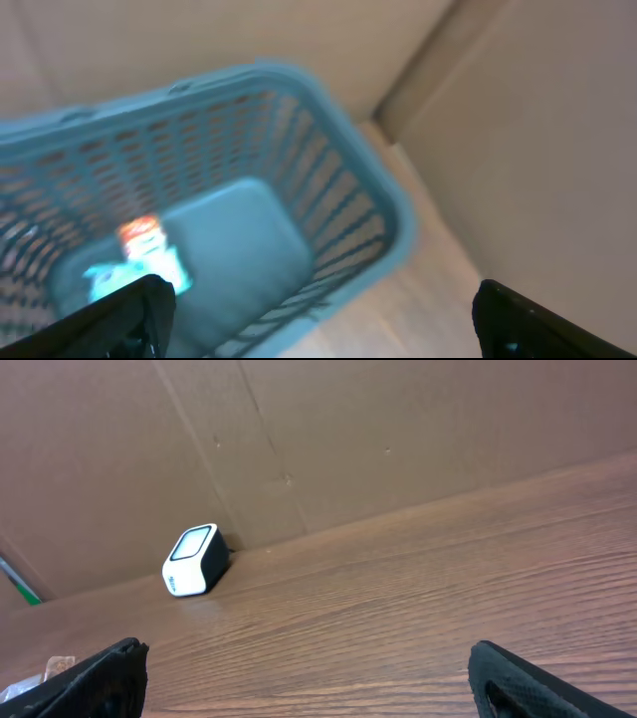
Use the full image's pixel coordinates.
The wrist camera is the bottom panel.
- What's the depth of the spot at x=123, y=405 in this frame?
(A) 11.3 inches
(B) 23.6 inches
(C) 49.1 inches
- (B)
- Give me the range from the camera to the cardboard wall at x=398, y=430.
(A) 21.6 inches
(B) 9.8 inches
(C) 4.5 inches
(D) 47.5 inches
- (A)
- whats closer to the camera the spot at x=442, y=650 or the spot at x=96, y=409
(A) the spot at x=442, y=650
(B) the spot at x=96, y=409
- (A)
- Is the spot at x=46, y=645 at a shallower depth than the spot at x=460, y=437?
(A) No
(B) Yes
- (A)
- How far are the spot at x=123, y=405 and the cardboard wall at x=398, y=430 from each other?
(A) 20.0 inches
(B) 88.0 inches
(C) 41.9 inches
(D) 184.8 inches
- (A)
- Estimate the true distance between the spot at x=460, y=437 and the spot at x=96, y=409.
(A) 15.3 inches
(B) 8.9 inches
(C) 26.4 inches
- (C)
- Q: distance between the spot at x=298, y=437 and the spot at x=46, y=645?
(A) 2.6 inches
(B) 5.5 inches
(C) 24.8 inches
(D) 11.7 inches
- (C)
